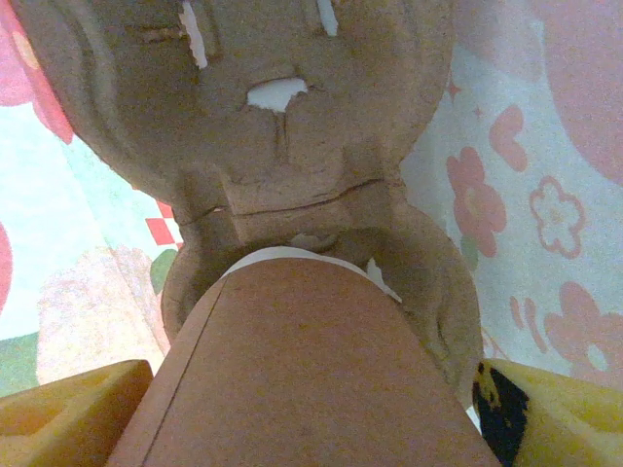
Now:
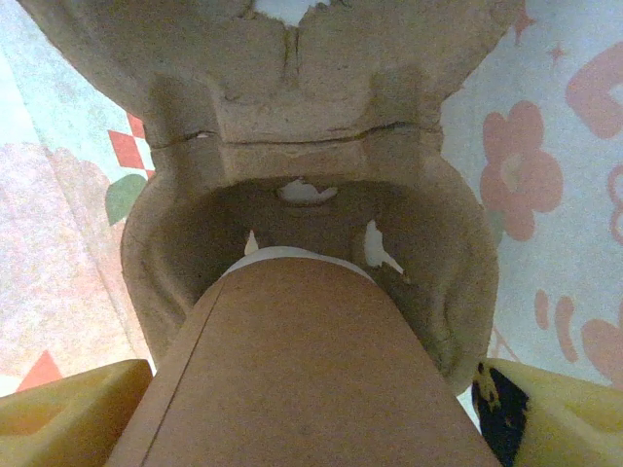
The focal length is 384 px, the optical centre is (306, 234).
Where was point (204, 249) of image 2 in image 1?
hidden
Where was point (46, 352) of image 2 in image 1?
hidden
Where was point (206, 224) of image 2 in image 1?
hidden
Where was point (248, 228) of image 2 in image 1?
hidden
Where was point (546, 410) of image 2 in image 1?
on the gripper
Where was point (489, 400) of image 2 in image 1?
on the gripper
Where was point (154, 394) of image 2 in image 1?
on the gripper
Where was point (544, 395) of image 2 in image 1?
on the gripper
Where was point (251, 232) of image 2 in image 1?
hidden
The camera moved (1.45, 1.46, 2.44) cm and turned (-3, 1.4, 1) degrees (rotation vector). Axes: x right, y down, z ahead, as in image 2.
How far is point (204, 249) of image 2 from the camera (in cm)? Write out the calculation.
Same point in image 1: hidden, so can't triangulate
Estimated depth ≈ 13.5 cm
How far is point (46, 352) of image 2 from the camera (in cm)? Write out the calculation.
Same point in image 1: hidden, so can't triangulate
Estimated depth ≈ 17.9 cm
